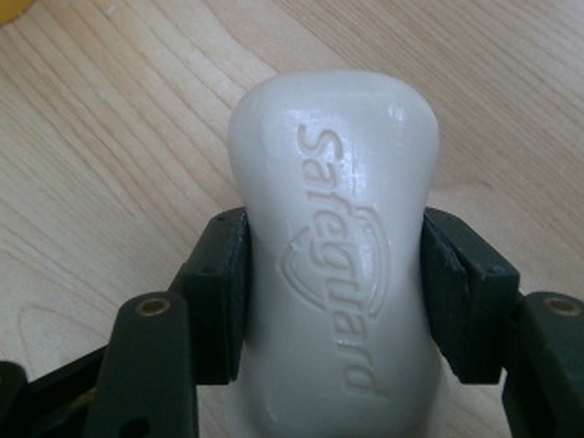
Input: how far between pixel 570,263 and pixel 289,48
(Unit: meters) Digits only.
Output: 0.113
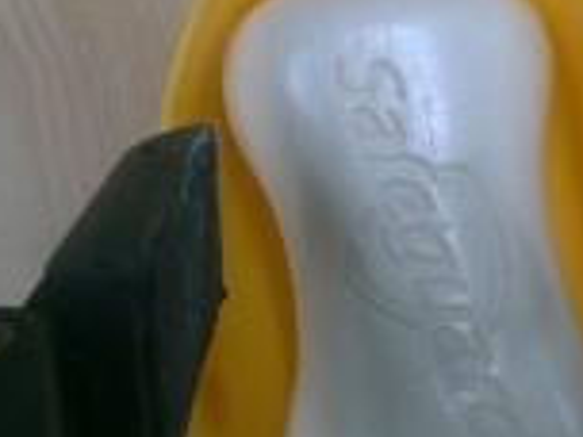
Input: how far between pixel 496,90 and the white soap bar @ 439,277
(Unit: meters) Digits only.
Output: 0.028
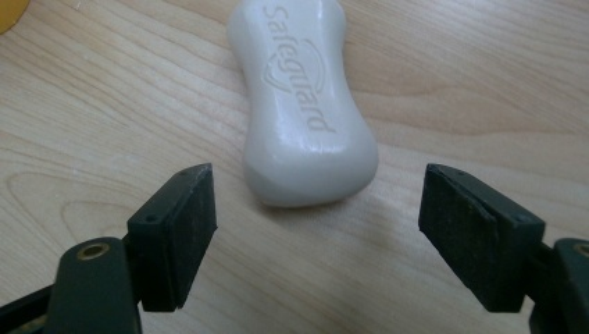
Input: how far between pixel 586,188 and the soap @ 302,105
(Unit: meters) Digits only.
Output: 0.128
